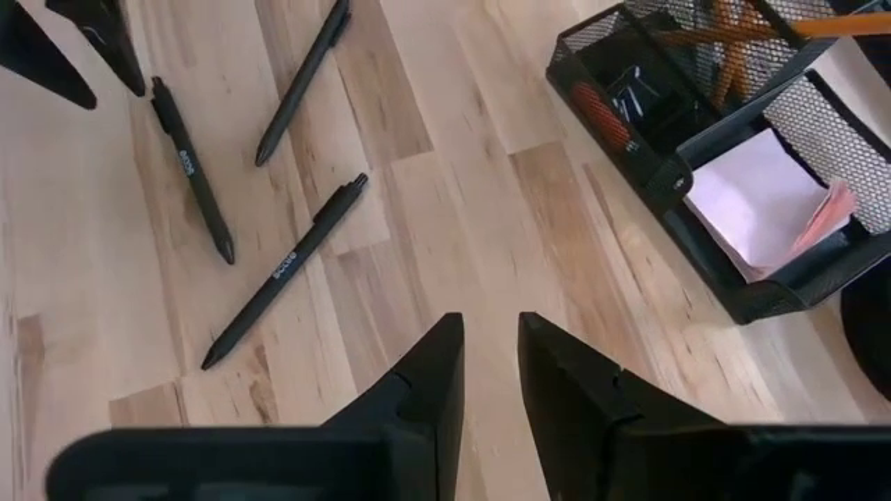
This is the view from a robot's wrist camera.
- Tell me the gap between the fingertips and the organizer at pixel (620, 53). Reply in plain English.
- 25.8 centimeters, roughly.
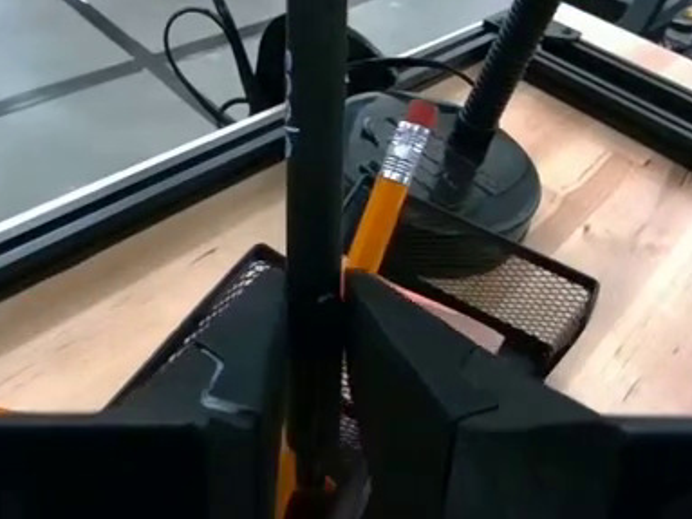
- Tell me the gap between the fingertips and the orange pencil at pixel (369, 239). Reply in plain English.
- 6.6 centimeters, roughly.
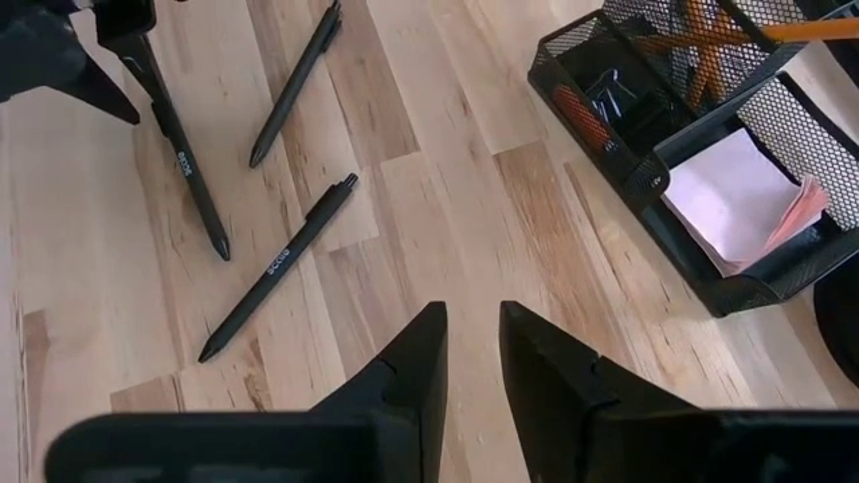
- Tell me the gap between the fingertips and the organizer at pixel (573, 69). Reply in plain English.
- 24.5 centimeters, roughly.
